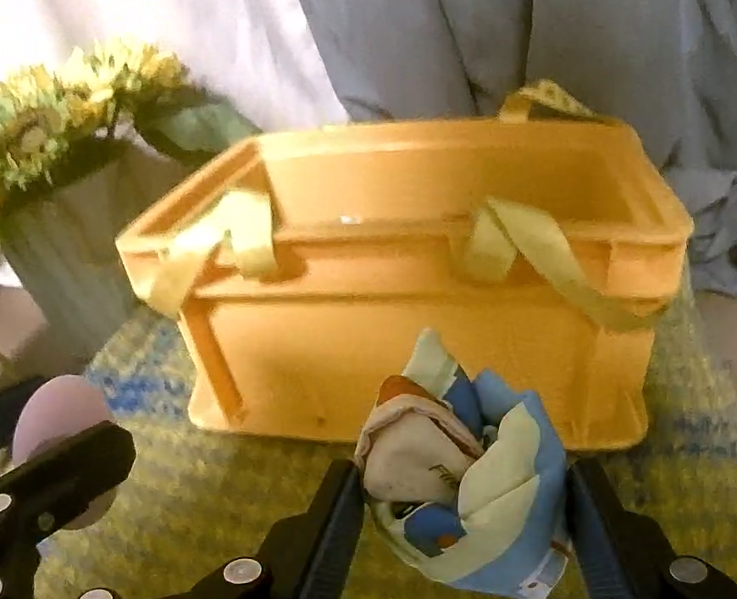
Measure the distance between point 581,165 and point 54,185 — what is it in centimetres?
39.2

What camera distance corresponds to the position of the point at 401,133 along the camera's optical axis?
14.64 inches

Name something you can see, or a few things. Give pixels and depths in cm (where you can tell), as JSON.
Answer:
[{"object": "crate", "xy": [404, 334]}, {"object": "sponge", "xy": [61, 410], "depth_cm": 12.7}]

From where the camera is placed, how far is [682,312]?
0.357 meters

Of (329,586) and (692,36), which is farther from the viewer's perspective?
(692,36)

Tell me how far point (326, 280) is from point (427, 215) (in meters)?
0.173

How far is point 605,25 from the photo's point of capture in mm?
309

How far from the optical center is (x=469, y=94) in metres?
0.398

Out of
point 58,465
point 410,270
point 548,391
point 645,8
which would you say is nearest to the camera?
point 58,465

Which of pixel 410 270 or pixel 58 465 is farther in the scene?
pixel 410 270

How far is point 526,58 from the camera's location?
368 millimetres

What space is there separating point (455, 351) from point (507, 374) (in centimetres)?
3.2

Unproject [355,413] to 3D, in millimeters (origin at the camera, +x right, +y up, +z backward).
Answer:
(-9, -67, -305)

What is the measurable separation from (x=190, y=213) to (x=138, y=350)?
171 millimetres

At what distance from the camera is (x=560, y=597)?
7.90 inches

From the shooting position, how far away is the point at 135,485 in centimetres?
29.8

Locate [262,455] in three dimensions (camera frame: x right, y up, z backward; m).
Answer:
(-0.068, -0.094, -0.307)

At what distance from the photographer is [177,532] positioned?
266 millimetres
